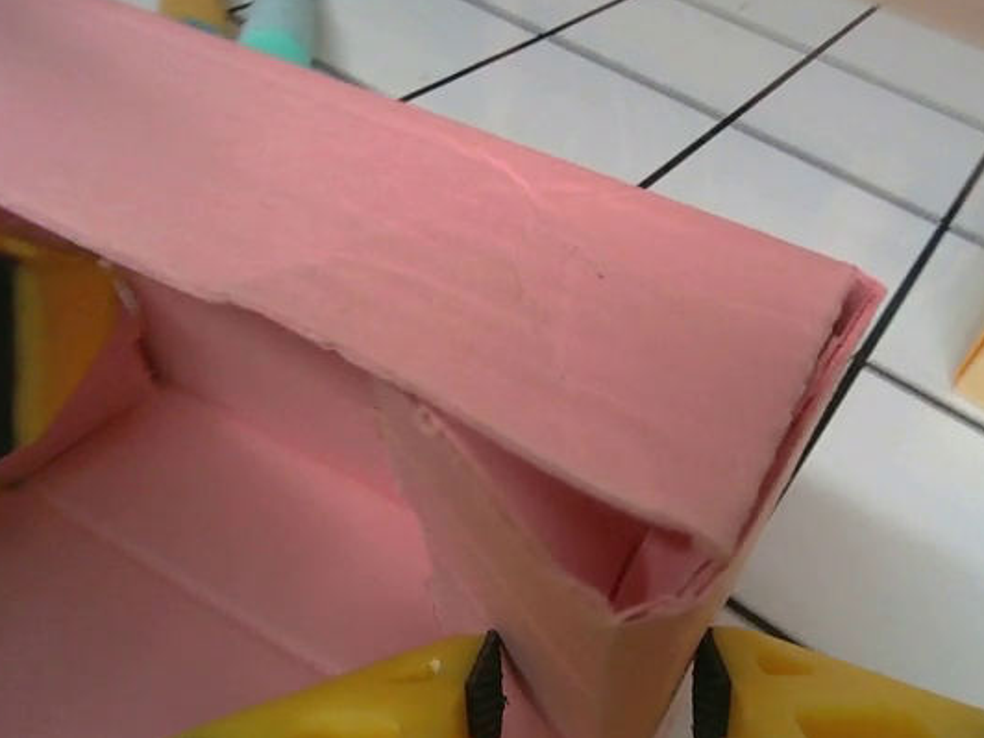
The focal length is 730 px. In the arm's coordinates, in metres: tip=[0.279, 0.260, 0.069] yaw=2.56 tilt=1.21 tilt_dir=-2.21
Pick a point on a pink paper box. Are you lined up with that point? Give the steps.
Pink paper box: at (479, 385)
Where the gripper would land, going straight down: (596, 671)
Offset right in the picture ≈ -0.017 m
Offset up in the picture ≈ 0.002 m
Picture right, in the arm's axes = (cos(yaw), sin(yaw)) = (cos(2.56), sin(2.56)) = (-0.836, 0.549)
Picture up, in the arm's axes = (-sin(yaw), cos(yaw)) = (-0.549, -0.836)
Move = offset right · picture right + offset up · picture up = -0.017 · (-0.836, 0.549) + 0.002 · (-0.549, -0.836) = (0.013, -0.011) m
New position = tip + move = (0.279, 0.260) + (0.013, -0.011) = (0.292, 0.249) m
Distance to move = √(0.013² + (-0.011)²) = 0.017 m
Lined up (within 0.02 m)? 0.017 < 0.02, so yes
